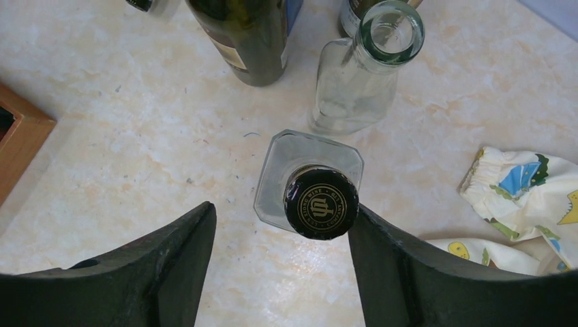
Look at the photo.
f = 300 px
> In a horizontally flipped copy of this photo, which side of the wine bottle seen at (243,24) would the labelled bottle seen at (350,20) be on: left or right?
left
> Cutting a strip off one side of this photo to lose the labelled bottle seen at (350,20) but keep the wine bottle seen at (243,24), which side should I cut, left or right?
right
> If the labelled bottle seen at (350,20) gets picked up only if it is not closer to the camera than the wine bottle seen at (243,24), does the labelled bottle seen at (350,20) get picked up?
yes
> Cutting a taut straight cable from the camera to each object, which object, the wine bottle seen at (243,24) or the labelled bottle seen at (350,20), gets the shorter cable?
the wine bottle
